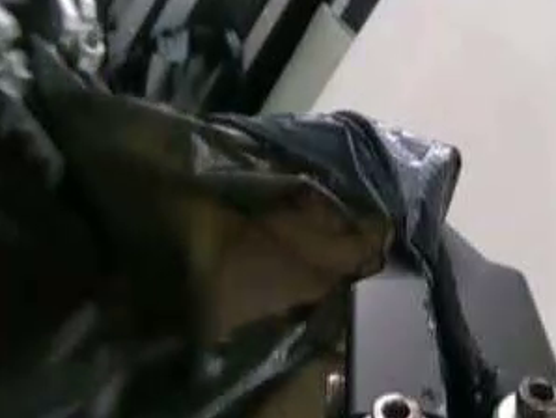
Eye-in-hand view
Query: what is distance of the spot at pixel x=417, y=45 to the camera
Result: The spot at pixel x=417, y=45 has a depth from the camera of 73.3 centimeters.
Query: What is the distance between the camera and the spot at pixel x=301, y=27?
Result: The z-distance from the camera to the spot at pixel x=301, y=27 is 132.4 centimeters.
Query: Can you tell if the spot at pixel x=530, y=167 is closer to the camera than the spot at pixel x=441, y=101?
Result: Yes
